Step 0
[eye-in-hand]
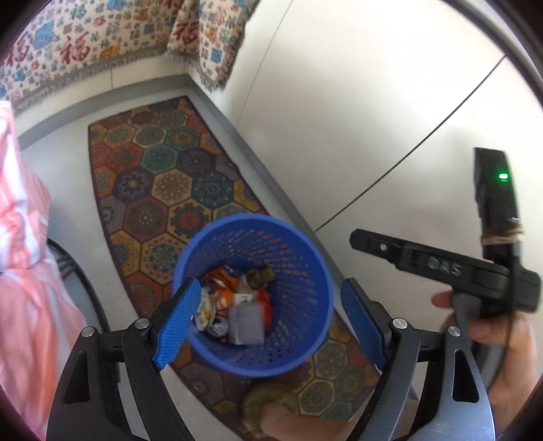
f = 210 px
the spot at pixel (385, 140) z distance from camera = 0.316 m.
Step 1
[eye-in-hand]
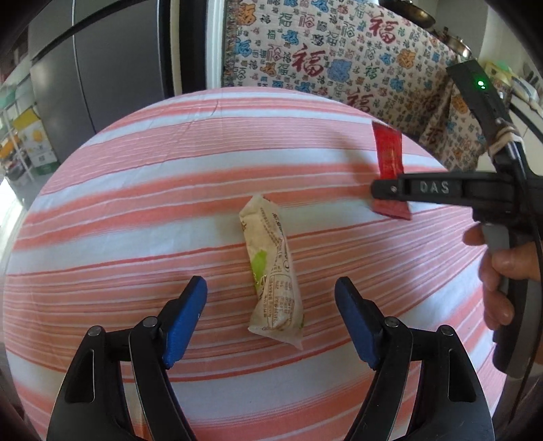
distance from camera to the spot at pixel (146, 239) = 0.133 m.
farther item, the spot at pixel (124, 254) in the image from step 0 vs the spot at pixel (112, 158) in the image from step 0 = The spot at pixel (112, 158) in the image from step 0.
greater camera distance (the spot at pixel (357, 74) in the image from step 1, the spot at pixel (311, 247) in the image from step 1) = The spot at pixel (357, 74) in the image from step 1.
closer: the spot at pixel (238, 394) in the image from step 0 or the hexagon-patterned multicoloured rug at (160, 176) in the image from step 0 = The spot at pixel (238, 394) in the image from step 0.
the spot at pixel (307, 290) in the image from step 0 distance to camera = 0.373 m.
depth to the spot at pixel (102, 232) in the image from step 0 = 0.443 m.
